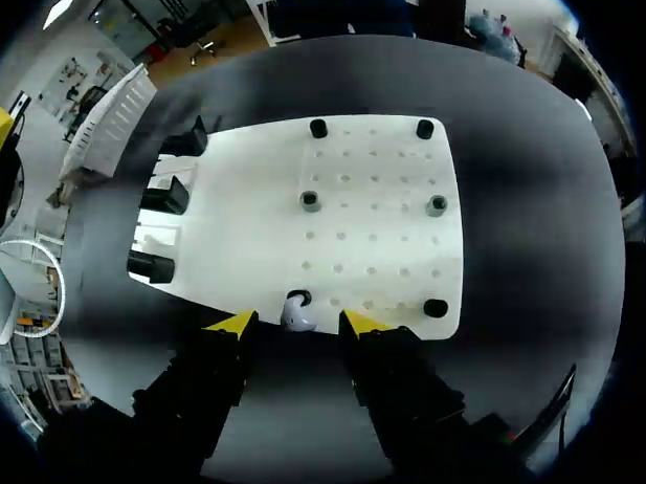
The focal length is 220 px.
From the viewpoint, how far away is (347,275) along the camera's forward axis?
0.132 meters

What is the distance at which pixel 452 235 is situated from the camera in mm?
124

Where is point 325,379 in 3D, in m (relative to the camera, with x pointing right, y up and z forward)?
(0.003, -0.090, 0.125)

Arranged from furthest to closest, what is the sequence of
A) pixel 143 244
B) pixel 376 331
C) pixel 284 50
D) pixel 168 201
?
pixel 284 50
pixel 143 244
pixel 168 201
pixel 376 331

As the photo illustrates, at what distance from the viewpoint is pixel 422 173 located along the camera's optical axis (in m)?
0.136

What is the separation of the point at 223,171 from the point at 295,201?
2.99 inches

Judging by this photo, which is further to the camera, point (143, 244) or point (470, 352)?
point (143, 244)

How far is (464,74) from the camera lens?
15.4 centimetres

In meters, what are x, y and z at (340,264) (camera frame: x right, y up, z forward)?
(0.011, -0.014, 0.134)

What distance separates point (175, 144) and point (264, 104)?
0.098 metres

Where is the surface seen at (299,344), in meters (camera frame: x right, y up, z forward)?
(-0.014, -0.067, 0.133)

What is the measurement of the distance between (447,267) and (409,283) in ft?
0.087

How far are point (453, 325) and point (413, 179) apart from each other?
0.098 m

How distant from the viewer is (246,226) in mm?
152

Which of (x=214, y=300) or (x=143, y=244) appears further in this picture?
(x=143, y=244)

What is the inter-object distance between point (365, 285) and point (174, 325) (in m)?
0.165

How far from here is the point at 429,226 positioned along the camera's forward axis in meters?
0.128

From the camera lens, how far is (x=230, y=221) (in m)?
0.155

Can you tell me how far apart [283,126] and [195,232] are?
0.116 m

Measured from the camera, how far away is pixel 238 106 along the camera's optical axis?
19.7cm

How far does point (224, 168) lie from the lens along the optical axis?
0.169 m

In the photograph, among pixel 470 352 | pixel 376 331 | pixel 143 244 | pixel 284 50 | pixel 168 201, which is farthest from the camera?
pixel 284 50
